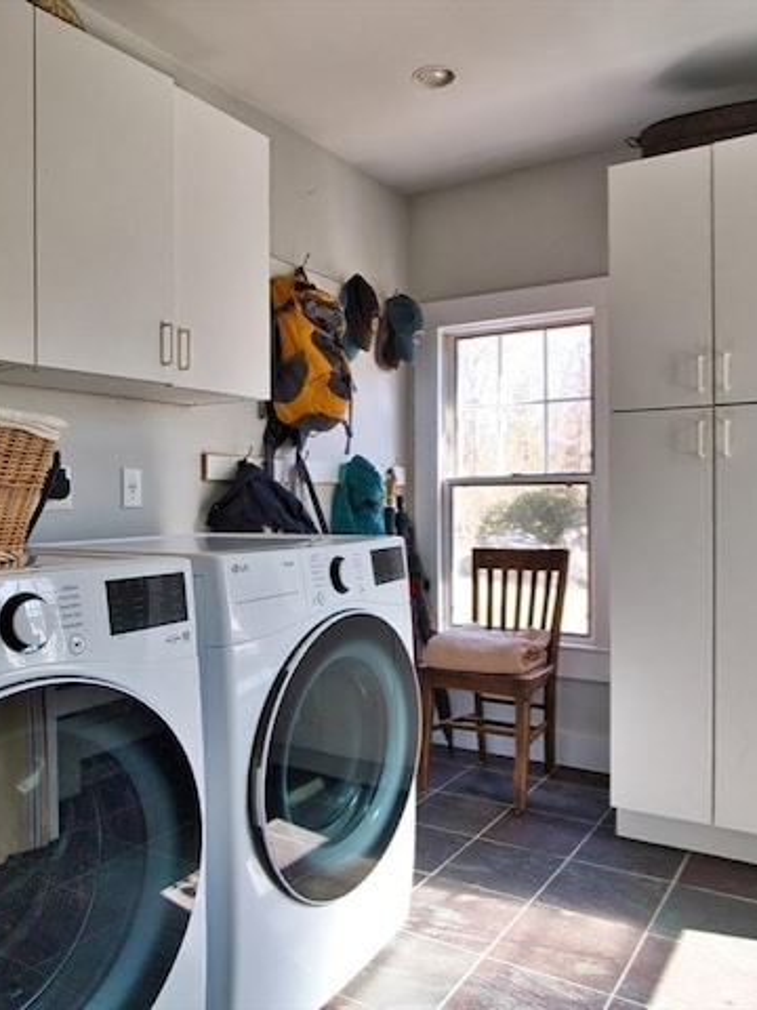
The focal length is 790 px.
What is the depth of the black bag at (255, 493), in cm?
250.8
